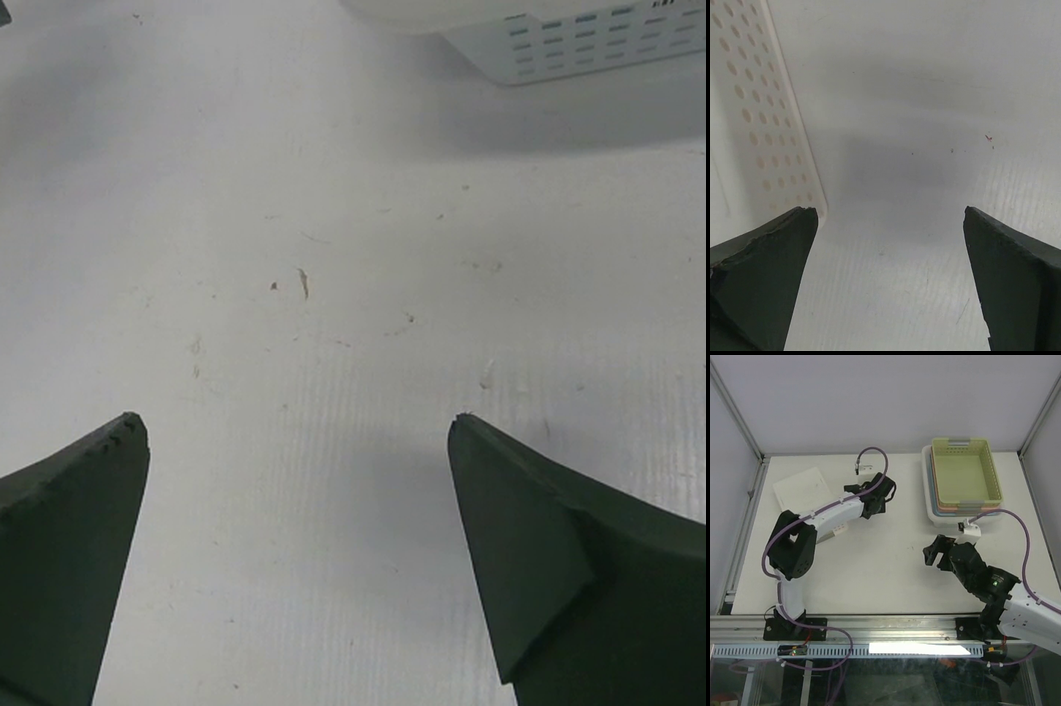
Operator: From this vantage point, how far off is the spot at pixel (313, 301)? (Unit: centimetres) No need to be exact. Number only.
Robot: 28
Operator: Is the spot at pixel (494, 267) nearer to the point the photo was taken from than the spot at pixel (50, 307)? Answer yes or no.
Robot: Yes.
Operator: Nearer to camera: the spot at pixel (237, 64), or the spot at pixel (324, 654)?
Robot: spot at pixel (324, 654)
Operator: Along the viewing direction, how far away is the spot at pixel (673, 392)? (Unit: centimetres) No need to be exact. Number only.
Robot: 23
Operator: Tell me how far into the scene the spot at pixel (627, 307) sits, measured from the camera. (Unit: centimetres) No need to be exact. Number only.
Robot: 24
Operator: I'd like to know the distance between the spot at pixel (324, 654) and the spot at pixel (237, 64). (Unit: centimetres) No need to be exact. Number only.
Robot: 30
